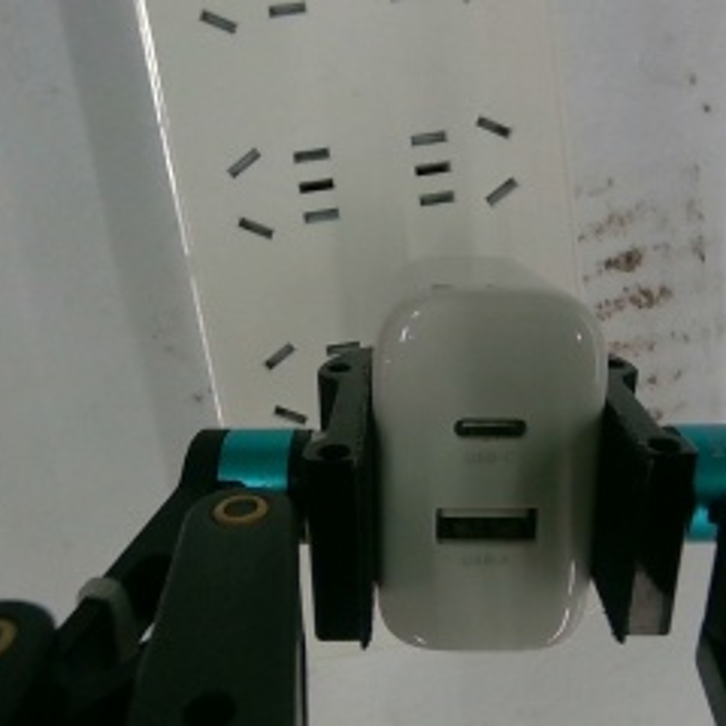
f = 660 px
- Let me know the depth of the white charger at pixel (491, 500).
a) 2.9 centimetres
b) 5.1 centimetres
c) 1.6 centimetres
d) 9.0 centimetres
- d)
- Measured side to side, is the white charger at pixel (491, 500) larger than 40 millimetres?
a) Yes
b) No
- b)
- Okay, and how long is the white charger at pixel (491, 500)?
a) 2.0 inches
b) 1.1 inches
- a)
